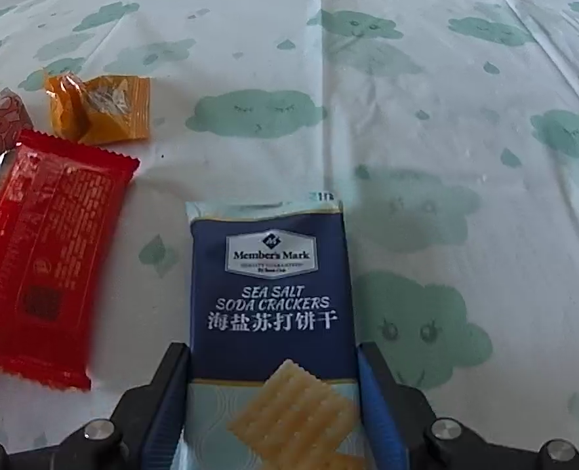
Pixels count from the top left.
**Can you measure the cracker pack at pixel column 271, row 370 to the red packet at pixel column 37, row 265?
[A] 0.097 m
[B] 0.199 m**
[A] 0.097 m

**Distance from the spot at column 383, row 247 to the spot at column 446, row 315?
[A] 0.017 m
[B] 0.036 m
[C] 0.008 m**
[B] 0.036 m

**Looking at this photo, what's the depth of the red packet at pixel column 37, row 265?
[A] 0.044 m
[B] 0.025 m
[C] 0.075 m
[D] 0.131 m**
[D] 0.131 m

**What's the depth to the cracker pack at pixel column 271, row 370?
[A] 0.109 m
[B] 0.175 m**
[A] 0.109 m

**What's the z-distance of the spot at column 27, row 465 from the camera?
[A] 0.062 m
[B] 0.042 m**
[A] 0.062 m

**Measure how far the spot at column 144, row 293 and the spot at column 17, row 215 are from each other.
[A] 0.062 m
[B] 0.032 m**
[A] 0.062 m

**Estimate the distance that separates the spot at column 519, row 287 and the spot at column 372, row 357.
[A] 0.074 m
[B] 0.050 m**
[A] 0.074 m

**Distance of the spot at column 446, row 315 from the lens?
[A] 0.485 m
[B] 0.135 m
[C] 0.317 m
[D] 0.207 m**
[B] 0.135 m

